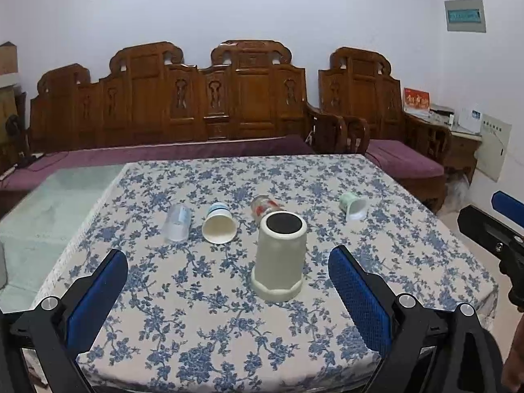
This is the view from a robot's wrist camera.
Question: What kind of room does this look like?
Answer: A living room

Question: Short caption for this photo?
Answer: Robot grippers facing cups on a table

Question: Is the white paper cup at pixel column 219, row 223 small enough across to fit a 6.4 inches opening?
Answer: Yes

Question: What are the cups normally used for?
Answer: Holding drinks

